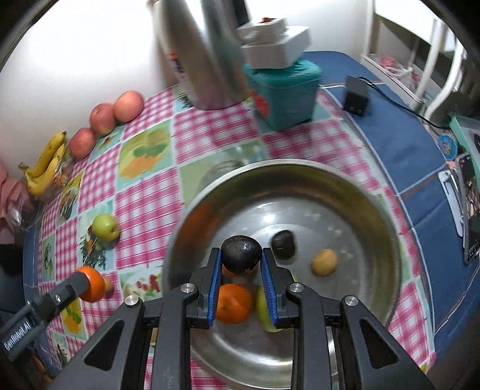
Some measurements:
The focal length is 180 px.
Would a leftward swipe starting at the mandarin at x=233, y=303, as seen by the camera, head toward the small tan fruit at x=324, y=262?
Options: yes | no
no
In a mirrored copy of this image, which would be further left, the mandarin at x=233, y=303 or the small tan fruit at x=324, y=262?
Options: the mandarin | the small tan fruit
the small tan fruit
